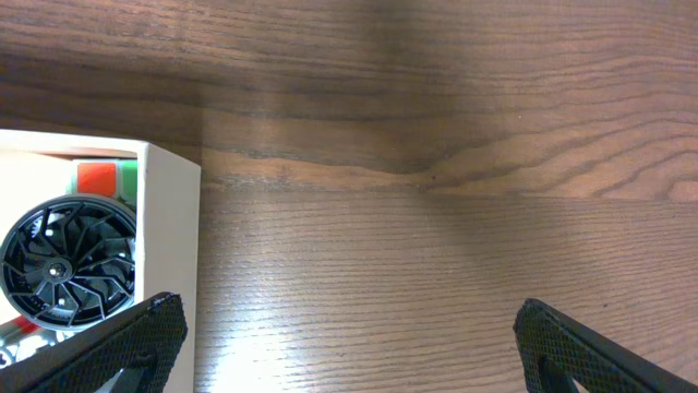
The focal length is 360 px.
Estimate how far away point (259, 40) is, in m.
0.227
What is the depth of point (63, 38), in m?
0.203
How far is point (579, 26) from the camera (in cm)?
28.2
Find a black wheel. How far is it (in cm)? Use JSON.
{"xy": [69, 245], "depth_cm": 13.1}
